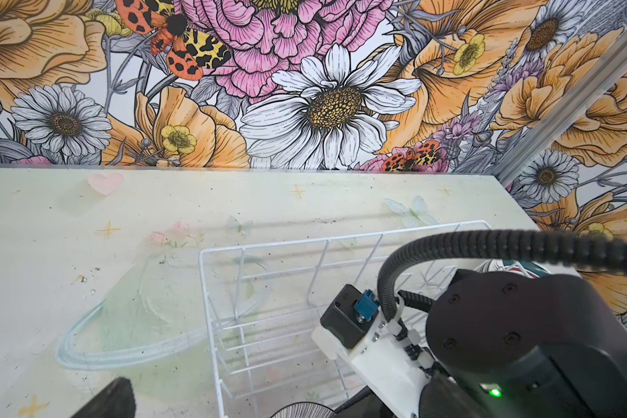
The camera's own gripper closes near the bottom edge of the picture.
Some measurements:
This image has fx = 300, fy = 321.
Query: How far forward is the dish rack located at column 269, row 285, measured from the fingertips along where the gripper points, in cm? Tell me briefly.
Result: It's 30.0 cm.
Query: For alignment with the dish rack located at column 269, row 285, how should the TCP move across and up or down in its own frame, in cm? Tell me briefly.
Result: Shift 1.3 cm to the left and 18.8 cm down.
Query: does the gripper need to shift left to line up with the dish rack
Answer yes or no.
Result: yes
